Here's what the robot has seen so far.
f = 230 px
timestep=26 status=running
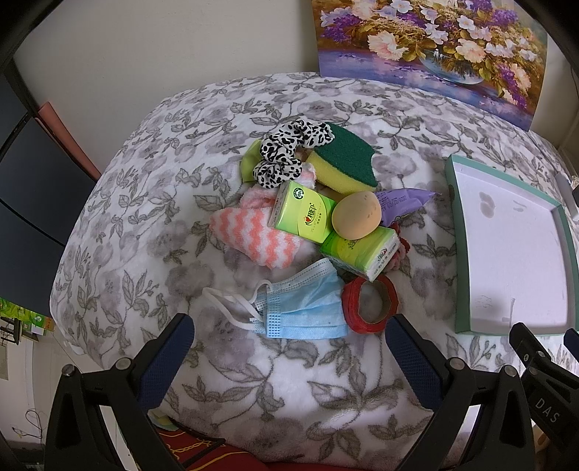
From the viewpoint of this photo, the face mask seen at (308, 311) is 19 cm away.
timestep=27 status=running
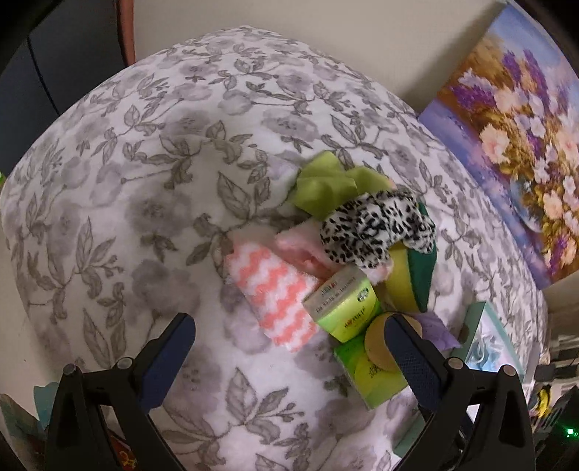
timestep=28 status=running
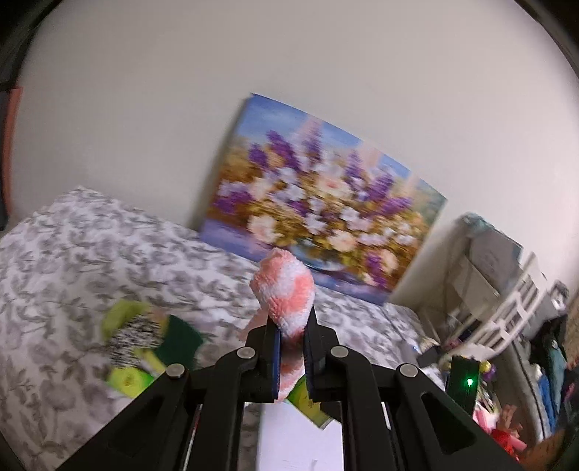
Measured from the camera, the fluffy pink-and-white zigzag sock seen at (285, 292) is 9 cm away.
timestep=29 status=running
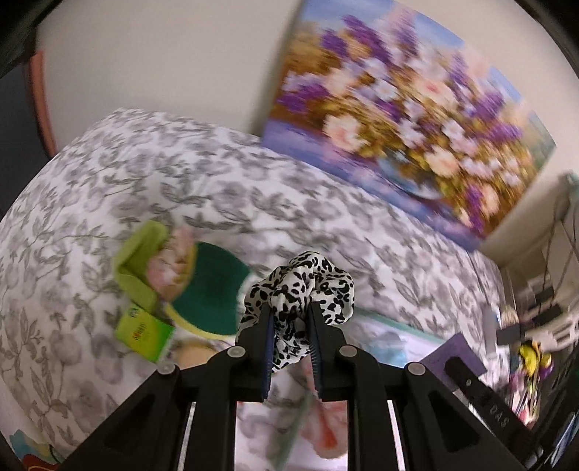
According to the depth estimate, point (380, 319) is 26 cm from the camera.
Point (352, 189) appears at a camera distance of 44 cm.
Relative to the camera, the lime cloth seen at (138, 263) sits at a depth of 22 cm.
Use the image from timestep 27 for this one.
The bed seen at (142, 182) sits 20 cm from the camera.
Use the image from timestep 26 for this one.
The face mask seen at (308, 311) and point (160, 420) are 21 cm apart.
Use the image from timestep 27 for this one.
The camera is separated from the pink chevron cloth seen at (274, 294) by 15 cm.
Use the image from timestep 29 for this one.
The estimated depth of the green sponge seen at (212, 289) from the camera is 21 cm.
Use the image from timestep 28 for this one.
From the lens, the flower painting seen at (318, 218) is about 56 cm away.
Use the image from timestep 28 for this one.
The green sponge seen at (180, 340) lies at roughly 27 cm from the camera.
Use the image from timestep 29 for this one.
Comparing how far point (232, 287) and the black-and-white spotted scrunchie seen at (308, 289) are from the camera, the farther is point (232, 287).
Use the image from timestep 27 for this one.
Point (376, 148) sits 29 cm from the camera.
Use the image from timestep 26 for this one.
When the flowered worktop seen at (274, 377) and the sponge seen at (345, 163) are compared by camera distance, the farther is the sponge.
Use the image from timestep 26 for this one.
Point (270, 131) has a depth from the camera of 35 cm.
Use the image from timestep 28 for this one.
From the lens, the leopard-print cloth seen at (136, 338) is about 21 cm away.
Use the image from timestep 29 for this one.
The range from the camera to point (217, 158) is 40 cm.
